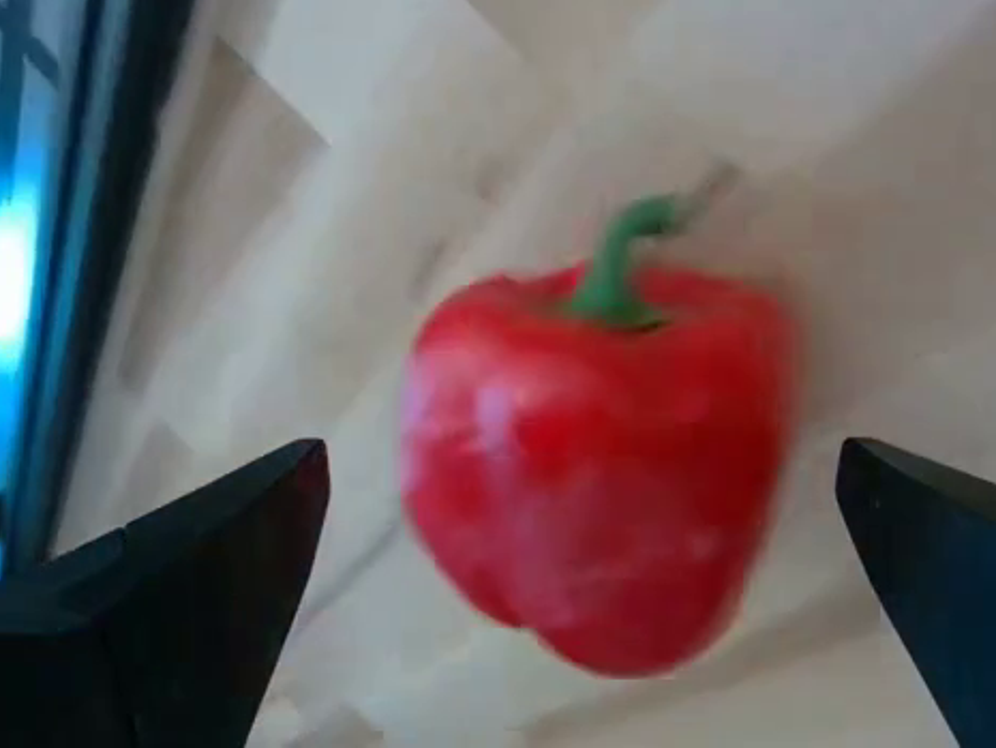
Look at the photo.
distance from camera to the red pepper at pixel (x=602, y=382), in mm? Answer: About 123 mm.
